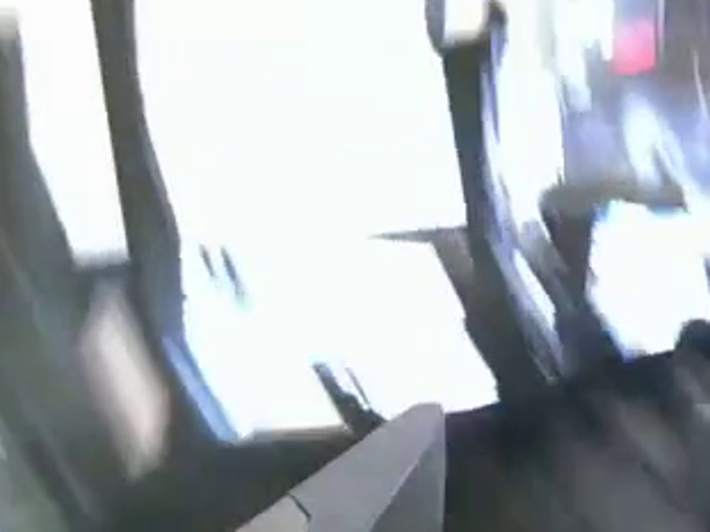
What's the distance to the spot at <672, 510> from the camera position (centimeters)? Estimated at 28.4 cm.
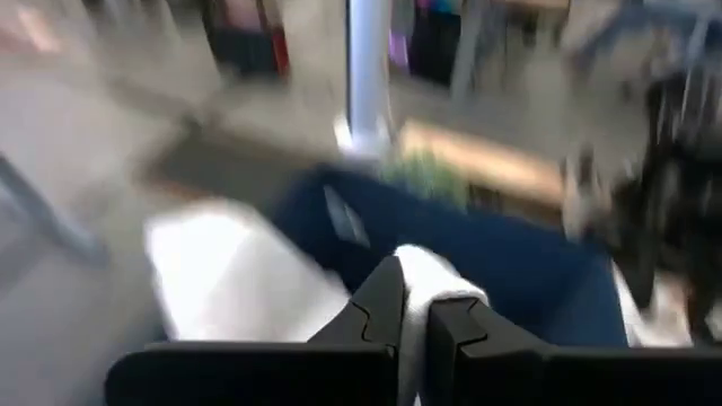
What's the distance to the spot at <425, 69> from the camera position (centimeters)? Estimated at 234.4 cm.
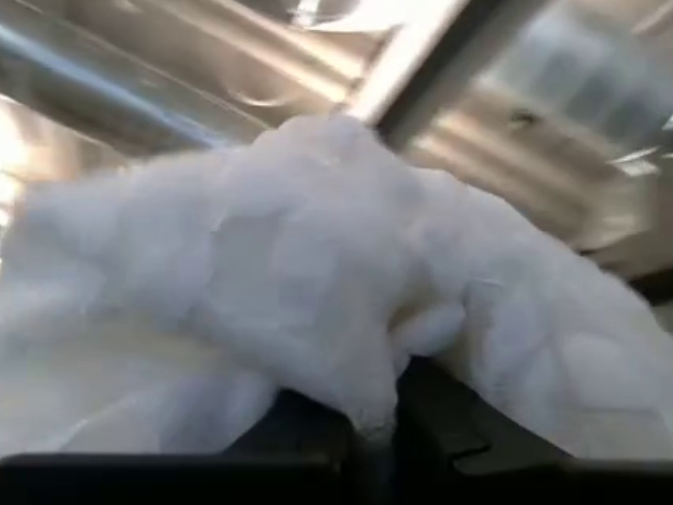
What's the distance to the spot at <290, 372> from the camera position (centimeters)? Estimated at 7.8 cm.
